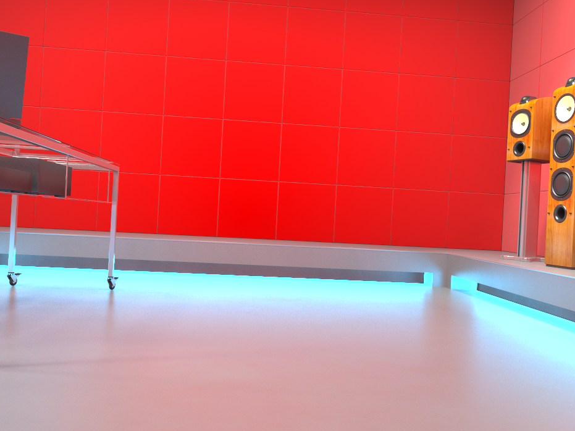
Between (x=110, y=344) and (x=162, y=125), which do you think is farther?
(x=162, y=125)

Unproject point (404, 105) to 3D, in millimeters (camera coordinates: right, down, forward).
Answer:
(1016, -959, 4760)

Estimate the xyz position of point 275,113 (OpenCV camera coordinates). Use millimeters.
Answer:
(-105, -872, 4676)

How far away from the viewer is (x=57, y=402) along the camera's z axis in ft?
4.10

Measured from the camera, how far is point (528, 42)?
4541mm

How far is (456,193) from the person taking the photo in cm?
480

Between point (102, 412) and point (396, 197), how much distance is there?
3844 millimetres

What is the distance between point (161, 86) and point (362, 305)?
2733 millimetres

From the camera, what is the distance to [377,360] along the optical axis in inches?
70.0

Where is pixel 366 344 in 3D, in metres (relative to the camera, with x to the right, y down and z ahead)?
(0.29, 0.47, 2.00)

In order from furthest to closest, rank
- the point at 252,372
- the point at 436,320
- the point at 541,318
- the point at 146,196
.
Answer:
the point at 146,196
the point at 541,318
the point at 436,320
the point at 252,372

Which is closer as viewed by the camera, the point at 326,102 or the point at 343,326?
the point at 343,326

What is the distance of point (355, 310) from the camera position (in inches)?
107

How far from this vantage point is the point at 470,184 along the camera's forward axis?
15.8 ft

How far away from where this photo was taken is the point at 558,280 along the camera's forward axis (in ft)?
8.36

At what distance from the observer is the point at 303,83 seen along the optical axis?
4.70 metres

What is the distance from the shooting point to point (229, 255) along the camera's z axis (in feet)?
12.6

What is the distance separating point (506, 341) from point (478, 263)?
51.4 inches

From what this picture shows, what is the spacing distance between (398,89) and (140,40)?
2.23 m

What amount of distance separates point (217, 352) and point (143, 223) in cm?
301

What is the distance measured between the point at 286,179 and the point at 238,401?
345cm

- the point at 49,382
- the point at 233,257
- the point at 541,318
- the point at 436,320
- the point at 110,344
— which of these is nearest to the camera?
the point at 49,382
